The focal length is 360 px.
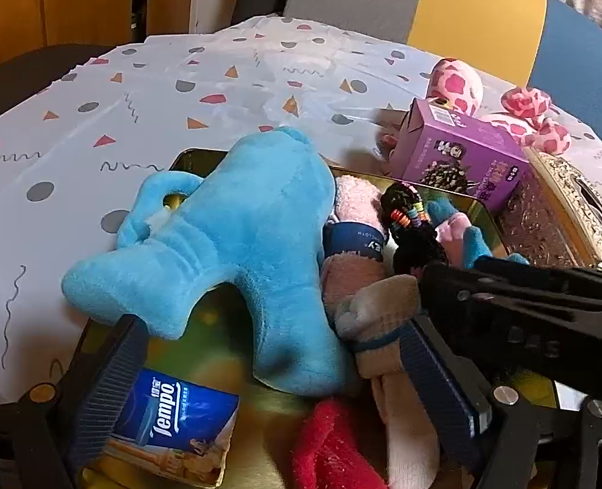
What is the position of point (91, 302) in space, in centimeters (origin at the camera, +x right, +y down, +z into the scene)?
(-9.6, 2.9, 14.6)

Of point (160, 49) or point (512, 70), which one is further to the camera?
point (512, 70)

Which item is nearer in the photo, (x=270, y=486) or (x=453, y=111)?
(x=270, y=486)

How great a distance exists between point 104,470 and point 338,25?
107.9 centimetres

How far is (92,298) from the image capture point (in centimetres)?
14.5

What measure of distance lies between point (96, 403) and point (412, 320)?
9.3 cm

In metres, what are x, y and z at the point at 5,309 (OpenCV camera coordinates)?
(-0.215, 0.053, 0.197)

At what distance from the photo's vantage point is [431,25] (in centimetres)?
82.1

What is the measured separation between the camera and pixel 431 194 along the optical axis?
0.999ft

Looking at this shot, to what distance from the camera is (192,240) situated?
0.583 ft

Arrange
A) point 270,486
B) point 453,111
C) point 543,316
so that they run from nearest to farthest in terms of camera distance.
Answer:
point 543,316
point 270,486
point 453,111

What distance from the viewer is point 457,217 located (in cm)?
26.3

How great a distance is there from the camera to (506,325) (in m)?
0.11

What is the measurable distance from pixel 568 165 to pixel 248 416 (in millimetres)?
388

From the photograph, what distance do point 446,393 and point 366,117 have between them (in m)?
0.46

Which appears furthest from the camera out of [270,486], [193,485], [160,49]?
[160,49]

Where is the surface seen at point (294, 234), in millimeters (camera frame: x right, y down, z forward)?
(-4, -6, 203)

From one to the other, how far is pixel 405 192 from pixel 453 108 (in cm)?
18.1

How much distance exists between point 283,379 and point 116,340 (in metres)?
0.11

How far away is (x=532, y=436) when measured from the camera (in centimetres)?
5.9

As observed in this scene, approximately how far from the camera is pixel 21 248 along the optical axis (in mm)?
237

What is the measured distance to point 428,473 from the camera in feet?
0.53
